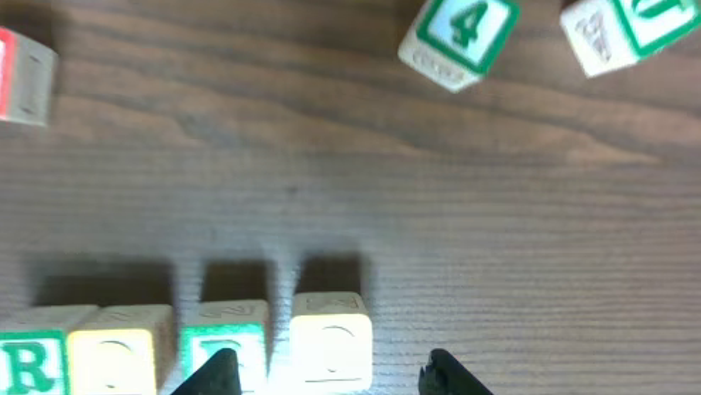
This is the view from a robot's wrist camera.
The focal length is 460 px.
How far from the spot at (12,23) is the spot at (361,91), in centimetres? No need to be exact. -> I'd say 14cm.
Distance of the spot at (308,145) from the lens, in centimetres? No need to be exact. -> I'd say 19cm.
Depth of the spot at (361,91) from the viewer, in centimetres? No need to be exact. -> The spot at (361,91) sits about 20cm away.
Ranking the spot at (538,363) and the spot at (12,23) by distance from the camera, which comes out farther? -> The spot at (538,363) is the more distant one.
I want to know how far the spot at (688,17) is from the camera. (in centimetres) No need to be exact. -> It's 18cm away.
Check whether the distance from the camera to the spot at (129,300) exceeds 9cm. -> yes
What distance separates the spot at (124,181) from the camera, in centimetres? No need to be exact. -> Close to 19cm.
